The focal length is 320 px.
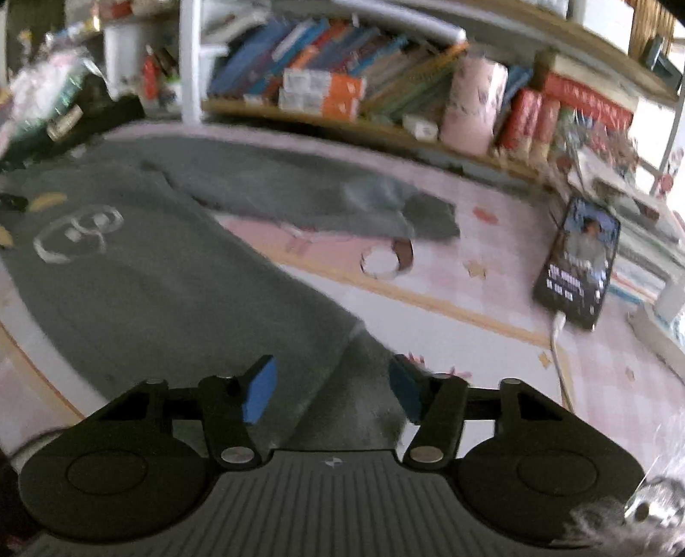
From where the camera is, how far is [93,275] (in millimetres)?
180

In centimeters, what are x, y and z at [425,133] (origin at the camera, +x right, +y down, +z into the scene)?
(14.0, -24.1, 48.4)

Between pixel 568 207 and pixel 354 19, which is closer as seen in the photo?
pixel 568 207

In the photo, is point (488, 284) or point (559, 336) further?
point (488, 284)

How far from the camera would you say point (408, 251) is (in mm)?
297

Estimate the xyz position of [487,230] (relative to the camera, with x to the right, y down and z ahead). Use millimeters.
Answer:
(175, -58, 356)

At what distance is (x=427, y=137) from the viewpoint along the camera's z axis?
19.20 inches

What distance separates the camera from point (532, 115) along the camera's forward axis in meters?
0.457

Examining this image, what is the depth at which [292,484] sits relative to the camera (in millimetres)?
47

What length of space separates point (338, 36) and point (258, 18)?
0.166 m

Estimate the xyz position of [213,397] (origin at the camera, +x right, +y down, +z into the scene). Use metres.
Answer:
(-0.034, 0.032, 0.077)

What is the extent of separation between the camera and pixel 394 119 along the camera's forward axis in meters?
0.528

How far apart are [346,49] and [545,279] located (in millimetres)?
509

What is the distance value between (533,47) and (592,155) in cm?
26.4

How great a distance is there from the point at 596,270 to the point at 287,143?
0.474 m

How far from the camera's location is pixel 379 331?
0.218 meters

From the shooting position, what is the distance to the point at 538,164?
1.541 feet

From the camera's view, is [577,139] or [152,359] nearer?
[152,359]

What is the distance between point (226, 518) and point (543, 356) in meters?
0.255

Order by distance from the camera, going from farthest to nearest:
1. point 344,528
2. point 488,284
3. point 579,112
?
point 579,112 → point 488,284 → point 344,528

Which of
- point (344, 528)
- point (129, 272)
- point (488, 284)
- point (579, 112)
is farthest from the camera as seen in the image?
point (579, 112)

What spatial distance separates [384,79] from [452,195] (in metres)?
0.271

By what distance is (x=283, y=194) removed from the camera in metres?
0.320
